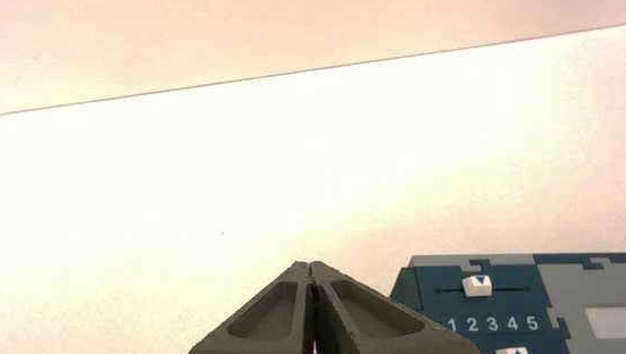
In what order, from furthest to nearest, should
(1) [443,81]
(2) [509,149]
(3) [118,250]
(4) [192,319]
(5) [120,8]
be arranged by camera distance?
(1) [443,81] → (2) [509,149] → (5) [120,8] → (3) [118,250] → (4) [192,319]

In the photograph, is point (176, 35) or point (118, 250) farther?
point (176, 35)

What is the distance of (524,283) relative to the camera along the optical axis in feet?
1.29

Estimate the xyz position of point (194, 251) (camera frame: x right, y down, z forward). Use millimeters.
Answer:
(-121, 76, 493)

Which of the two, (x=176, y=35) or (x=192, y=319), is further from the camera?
(x=176, y=35)

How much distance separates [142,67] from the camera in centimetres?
61.8

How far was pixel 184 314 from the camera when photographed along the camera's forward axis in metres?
0.45

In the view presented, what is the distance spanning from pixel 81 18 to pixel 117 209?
22.6cm

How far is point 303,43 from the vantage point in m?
0.66

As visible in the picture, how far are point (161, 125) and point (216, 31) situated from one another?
0.14 meters

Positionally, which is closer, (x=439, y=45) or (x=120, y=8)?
(x=120, y=8)

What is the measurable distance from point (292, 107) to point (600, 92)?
0.41 metres

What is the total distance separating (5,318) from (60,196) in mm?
145

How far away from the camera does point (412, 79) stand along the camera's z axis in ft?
2.25

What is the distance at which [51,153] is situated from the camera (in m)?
0.57

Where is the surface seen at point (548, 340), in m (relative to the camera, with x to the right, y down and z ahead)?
(0.170, 0.120, 0.364)

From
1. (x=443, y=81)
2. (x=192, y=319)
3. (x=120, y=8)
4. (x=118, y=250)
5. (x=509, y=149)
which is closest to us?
(x=192, y=319)

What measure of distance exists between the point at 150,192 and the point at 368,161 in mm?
253

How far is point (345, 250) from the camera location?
50.5cm

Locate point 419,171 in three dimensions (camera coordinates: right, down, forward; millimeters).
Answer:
(122, -5, 579)

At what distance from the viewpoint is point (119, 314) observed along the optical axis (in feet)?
1.46

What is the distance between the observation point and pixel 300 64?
681mm

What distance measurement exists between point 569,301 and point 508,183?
209mm
